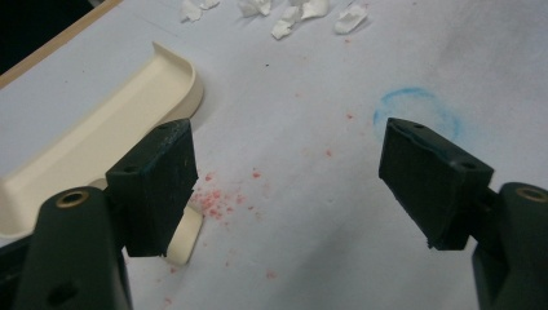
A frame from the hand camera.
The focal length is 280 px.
- Assess if the surface at [337, 44] is at a larger distance from the camera than the surface at [38, 146].
- no
- Could you estimate how far the surface at [182, 52] is from the camera, in cm?
- It's about 26.6 centimeters away.
- For this image, determine the depth of the surface at [316, 203]. Report lengths in cm.
- Its depth is about 15.5 centimeters.
- From the camera, how far is the surface at [194, 114], in cm?
- The camera is 21.7 centimeters from the surface at [194, 114].
- Give the depth of the surface at [190, 100] relative to the camera. Report lengths in cm.
- Close to 20.7 centimeters.
- Along the viewing direction, how far away is the surface at [309, 142], in cm?
- 17.6 centimeters.
